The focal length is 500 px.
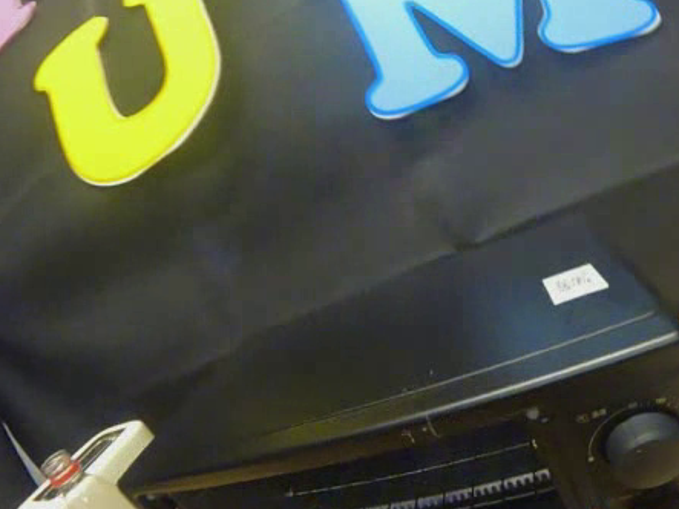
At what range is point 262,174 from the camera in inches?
22.07

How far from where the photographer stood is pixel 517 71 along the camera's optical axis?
44.9 cm

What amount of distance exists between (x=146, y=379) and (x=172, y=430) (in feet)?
1.278

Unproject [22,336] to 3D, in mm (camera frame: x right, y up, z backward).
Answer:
(-535, -123, -684)

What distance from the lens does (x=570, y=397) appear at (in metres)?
0.165

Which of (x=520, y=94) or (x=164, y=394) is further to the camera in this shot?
(x=164, y=394)

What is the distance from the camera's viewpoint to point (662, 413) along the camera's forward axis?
0.156 metres

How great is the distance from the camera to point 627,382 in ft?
0.518

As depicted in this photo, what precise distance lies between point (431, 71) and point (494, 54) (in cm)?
6.8

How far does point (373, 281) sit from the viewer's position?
0.560 metres

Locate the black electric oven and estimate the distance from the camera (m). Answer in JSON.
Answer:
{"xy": [439, 367], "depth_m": 0.219}

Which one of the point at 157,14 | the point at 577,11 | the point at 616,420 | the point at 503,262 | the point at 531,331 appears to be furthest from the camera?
the point at 157,14

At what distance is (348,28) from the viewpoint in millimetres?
491

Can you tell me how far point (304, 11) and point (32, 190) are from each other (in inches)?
19.65

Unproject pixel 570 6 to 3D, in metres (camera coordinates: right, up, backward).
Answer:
(0.216, 0.304, -0.411)

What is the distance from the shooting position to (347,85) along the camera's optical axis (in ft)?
1.665

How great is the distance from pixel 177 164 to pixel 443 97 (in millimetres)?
330

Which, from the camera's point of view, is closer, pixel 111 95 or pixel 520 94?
pixel 520 94
